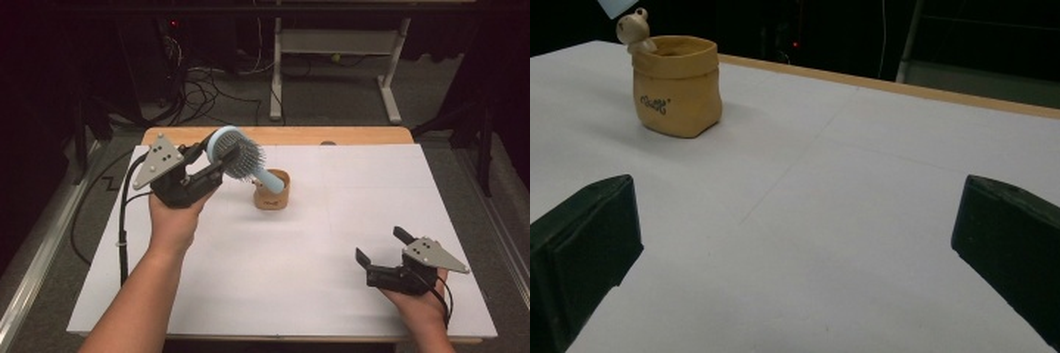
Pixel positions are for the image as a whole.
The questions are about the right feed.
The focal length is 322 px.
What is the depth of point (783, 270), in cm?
18.1
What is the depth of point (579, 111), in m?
0.355
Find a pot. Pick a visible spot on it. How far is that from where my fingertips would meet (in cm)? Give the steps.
Where the fingertips would meet: pixel (794, 196), depth ≈ 11.2 cm
Pot: pixel (677, 87), depth ≈ 27.4 cm
Ahead = object depth - fingertip depth = 27.4 - 11.2 = 16.2 cm
Right of the fingertips ≈ -8.7 cm
Down from the fingertips ≈ -8.3 cm
Total distance = √(ahead² + right² + down²) = √(16.2² + (-8.7)² + (-8.3)²) = 20.2 cm
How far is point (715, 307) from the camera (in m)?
0.162
